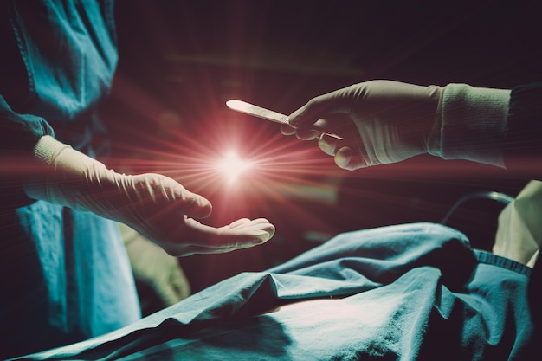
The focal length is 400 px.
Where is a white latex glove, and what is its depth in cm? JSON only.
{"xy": [139, 203], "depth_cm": 42.2}
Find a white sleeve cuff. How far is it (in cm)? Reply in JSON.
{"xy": [471, 124], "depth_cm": 44.2}
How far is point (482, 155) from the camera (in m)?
0.44
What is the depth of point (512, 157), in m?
0.42
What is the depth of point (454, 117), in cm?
44.7
